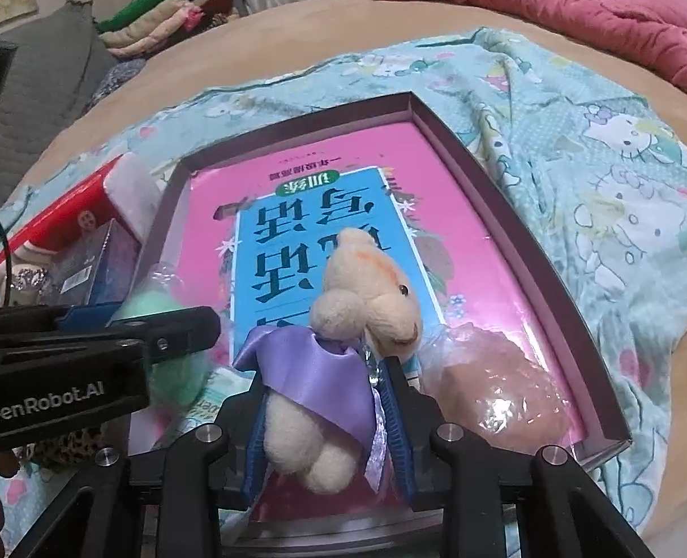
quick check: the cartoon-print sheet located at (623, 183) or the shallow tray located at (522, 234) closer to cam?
Should be the shallow tray.
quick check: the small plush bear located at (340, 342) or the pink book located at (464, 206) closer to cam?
Should be the small plush bear.
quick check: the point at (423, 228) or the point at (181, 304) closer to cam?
Should be the point at (181, 304).
